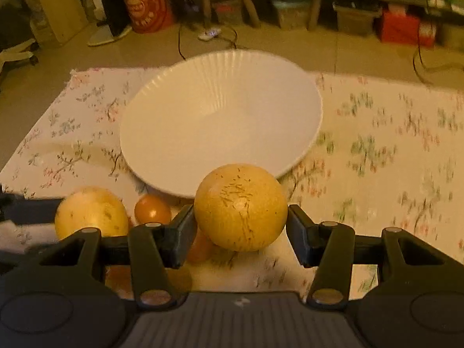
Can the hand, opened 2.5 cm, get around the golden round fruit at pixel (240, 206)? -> no
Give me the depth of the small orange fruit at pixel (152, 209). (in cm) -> roughly 24.6 cm
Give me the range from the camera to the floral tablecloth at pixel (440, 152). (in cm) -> roughly 26.0 cm
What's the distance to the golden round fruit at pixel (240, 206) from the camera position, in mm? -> roughly 131 mm
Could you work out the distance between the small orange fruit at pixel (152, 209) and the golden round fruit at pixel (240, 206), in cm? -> roughly 14.2 cm
